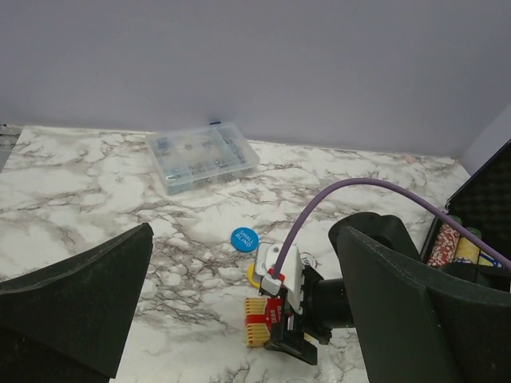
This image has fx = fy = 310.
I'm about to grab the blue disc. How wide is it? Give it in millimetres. 49
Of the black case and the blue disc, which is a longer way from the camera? black case
